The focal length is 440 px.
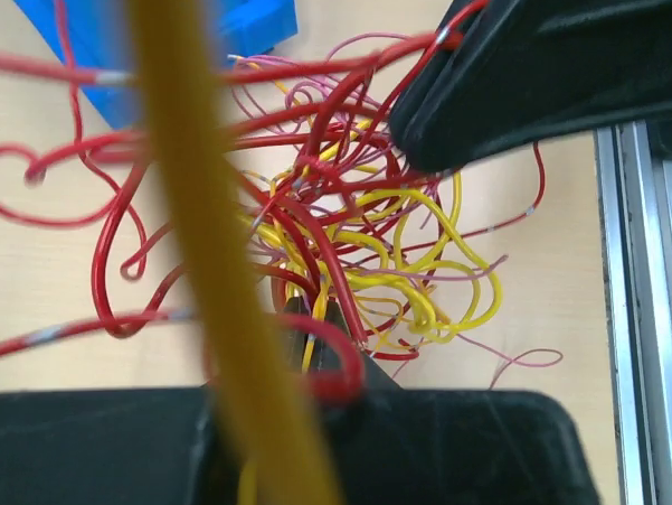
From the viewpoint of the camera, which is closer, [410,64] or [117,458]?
[117,458]

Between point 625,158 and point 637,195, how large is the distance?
0.036 m

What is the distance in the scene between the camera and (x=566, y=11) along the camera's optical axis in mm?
85

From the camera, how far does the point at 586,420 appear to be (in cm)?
26.2

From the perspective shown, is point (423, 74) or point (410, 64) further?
point (410, 64)

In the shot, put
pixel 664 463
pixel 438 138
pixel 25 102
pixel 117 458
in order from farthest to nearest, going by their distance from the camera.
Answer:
pixel 25 102 → pixel 664 463 → pixel 438 138 → pixel 117 458

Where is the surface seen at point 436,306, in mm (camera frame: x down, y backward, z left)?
(35, -284, -65)

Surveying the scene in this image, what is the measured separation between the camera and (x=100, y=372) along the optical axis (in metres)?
0.277

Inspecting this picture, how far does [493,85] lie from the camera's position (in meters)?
0.090

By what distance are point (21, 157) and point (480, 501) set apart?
398 mm

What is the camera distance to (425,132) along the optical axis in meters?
0.093

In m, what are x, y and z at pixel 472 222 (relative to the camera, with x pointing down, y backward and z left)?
(-0.021, -0.303, -0.094)

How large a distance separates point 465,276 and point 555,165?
10.9cm

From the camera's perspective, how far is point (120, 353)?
0.920ft

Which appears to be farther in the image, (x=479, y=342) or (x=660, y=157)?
(x=660, y=157)

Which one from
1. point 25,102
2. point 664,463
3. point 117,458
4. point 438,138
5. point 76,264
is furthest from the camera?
point 25,102

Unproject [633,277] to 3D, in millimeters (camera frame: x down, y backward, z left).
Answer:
(17, -298, -204)

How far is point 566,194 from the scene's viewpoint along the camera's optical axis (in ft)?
1.011

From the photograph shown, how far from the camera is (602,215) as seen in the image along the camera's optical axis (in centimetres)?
31.3

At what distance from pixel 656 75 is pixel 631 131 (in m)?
0.279

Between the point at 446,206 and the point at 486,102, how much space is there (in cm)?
21.9

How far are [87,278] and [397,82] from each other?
26.8 cm

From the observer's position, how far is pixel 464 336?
0.279 m
